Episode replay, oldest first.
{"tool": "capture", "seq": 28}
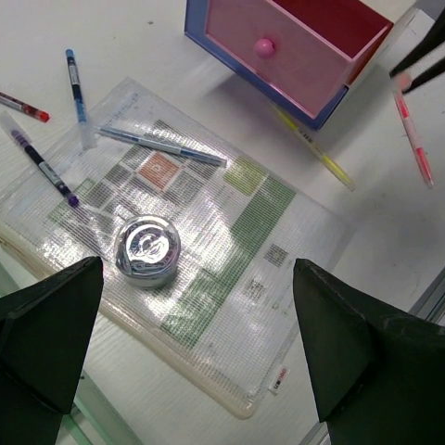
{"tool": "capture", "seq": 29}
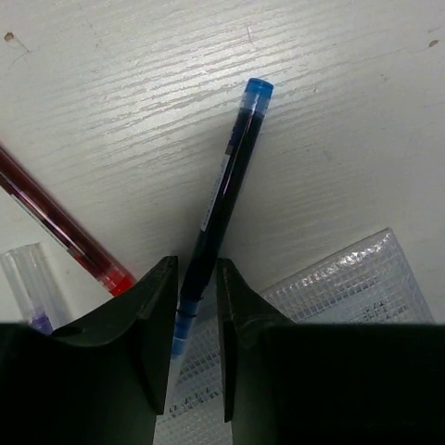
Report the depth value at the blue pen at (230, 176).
It's roughly 0.137 m from the lens.

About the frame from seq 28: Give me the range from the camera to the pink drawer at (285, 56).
The pink drawer at (285, 56) sits about 0.332 m away.

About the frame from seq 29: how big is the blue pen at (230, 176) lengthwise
Estimated 0.120 m.

